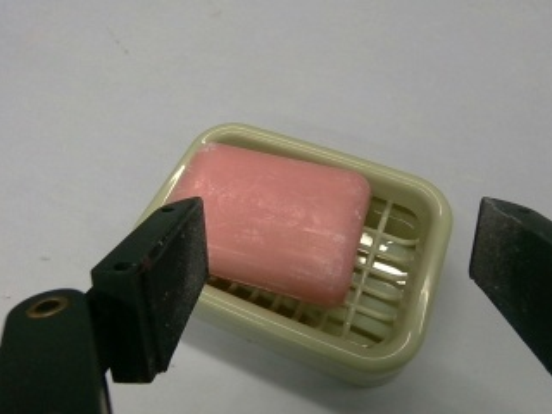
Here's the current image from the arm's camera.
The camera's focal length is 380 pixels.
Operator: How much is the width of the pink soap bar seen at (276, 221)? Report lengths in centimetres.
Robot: 5.3
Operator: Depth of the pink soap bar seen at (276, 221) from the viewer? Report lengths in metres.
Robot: 0.139
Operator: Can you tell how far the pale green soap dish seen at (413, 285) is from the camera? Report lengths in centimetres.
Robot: 14.2
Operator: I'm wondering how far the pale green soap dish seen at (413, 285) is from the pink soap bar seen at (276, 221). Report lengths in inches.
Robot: 2.2
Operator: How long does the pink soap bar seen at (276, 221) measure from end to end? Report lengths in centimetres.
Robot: 7.6
